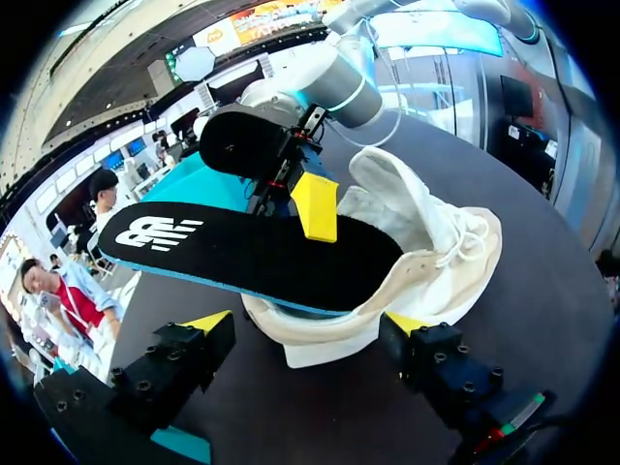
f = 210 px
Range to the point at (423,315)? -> About 142 mm from the camera.
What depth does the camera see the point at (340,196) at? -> That's 380 mm.
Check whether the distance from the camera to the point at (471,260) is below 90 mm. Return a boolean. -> False
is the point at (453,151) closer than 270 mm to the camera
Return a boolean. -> False
